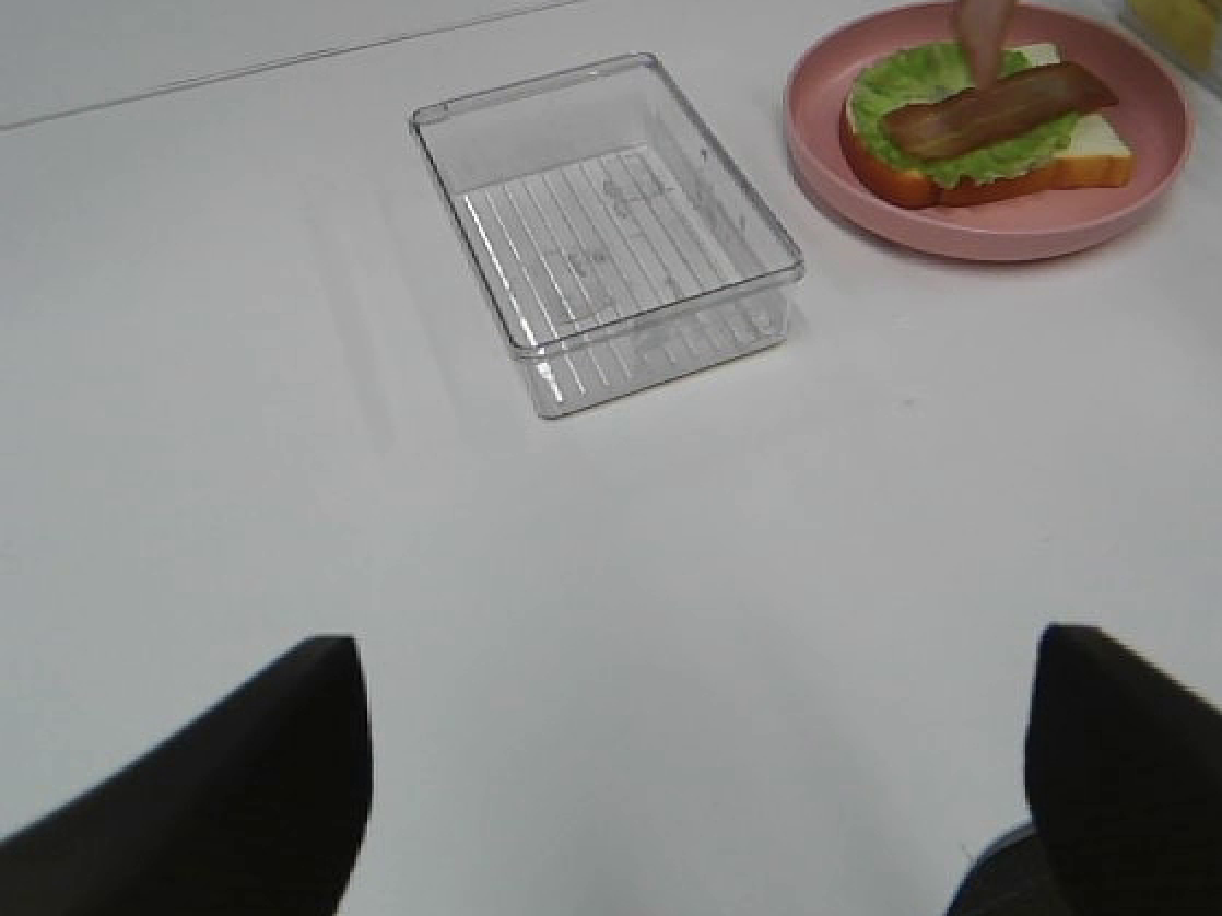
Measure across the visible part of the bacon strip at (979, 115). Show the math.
Actual span ≈ 11.7 cm
Endpoints: (893, 141), (1098, 80)
Span in pixels = √((1098 − 893)² + (141 − 80)²) = 214 px
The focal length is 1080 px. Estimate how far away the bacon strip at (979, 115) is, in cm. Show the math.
Depth = focal length × actual span ÷ span in pixels = 1080 × 11.7 ÷ 214 = 59.0 cm
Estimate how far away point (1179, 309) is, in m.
0.508
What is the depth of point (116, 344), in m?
0.510
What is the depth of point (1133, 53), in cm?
59.1
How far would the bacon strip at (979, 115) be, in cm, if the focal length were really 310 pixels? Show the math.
Depth = focal length × actual span ÷ span in pixels = 310 × 11.7 ÷ 214 = 16.9 cm
